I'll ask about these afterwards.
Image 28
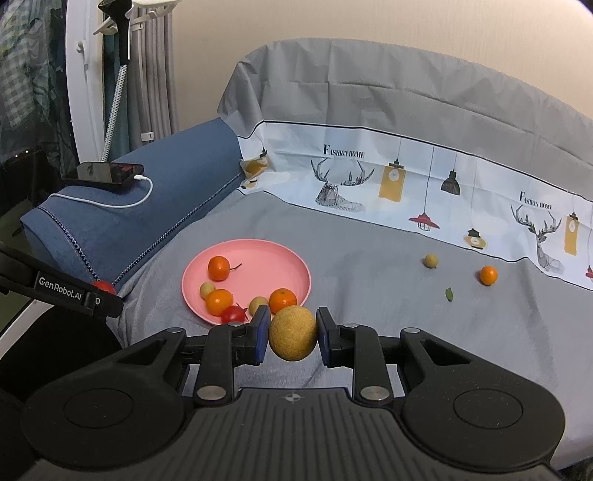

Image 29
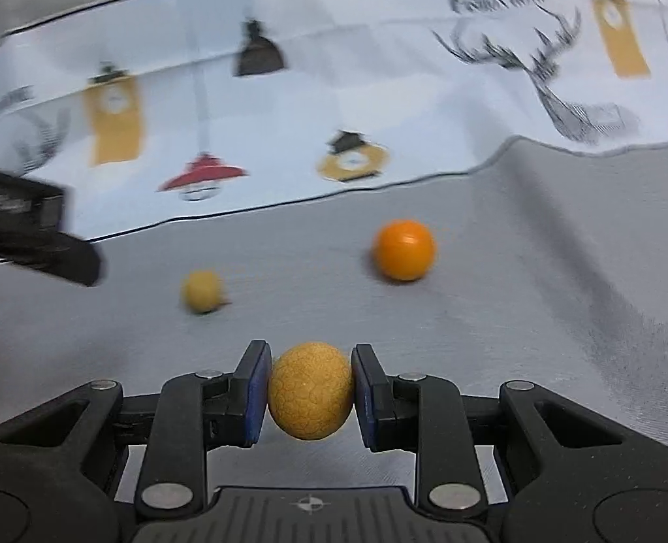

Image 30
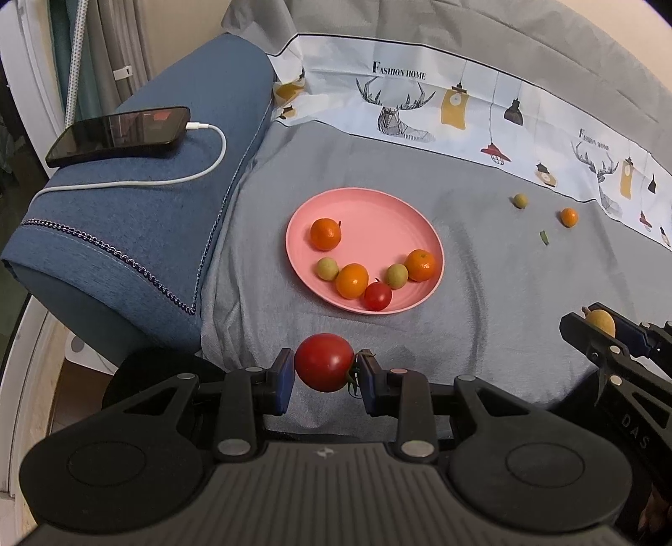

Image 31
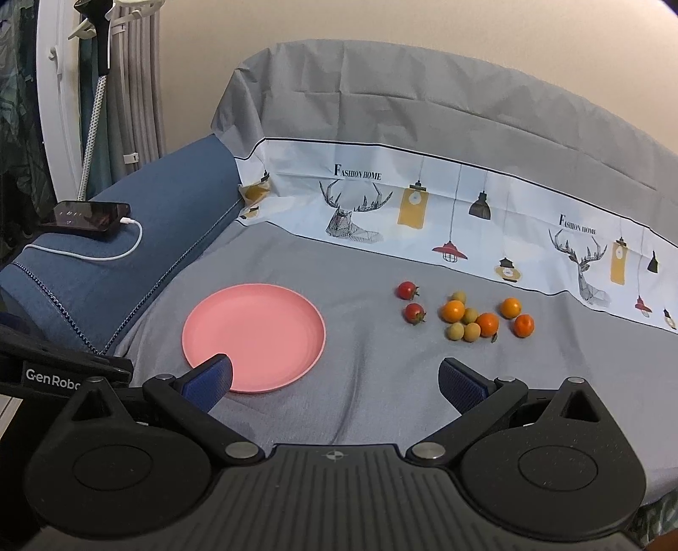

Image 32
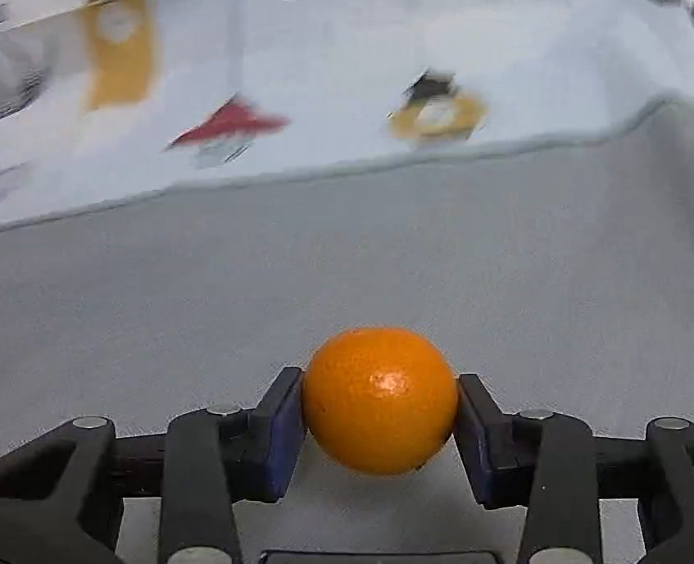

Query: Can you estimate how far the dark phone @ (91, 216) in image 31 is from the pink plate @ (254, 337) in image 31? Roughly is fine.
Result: approximately 12 inches
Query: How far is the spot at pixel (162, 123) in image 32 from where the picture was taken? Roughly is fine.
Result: approximately 16 inches
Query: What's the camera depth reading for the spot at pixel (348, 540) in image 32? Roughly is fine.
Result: approximately 7 inches
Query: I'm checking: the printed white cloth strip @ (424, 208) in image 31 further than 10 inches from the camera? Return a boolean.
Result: true
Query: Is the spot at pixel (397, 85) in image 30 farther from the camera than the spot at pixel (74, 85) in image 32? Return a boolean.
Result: true
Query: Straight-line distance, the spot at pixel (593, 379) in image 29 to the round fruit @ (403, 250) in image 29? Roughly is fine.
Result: approximately 5 inches
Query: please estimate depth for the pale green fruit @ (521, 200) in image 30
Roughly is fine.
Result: approximately 19 inches
